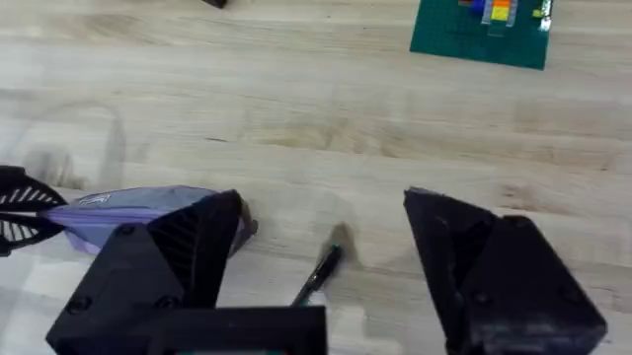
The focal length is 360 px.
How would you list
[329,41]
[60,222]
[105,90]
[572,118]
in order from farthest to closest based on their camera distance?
[105,90] > [329,41] > [572,118] > [60,222]

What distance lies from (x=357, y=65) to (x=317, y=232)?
0.727 feet

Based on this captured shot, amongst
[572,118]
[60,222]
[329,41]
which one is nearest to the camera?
[60,222]

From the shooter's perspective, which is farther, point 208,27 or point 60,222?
point 208,27

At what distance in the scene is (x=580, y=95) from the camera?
1.367 feet

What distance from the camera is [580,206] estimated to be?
1.268 feet

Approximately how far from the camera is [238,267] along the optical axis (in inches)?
16.84

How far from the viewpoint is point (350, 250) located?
41.2cm

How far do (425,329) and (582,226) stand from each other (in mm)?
199

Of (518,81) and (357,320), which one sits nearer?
(357,320)

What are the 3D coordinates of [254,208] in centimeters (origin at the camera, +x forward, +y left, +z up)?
(44.3, 8.1, -4.5)

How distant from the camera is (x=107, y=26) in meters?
0.555

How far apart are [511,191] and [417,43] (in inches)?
8.51

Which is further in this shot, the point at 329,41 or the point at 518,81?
the point at 329,41

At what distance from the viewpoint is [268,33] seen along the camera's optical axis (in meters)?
0.506

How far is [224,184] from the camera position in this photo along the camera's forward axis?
18.00 inches

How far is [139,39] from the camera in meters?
0.538

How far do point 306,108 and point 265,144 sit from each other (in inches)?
2.77

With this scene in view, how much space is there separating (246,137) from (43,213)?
0.231 meters

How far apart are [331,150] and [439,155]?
0.423 feet

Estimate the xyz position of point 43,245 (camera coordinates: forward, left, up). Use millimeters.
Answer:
(475, 363, -96)

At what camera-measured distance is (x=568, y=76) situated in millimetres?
425

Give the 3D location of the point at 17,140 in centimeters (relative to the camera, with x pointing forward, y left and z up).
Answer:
(52.5, 44.1, 4.6)
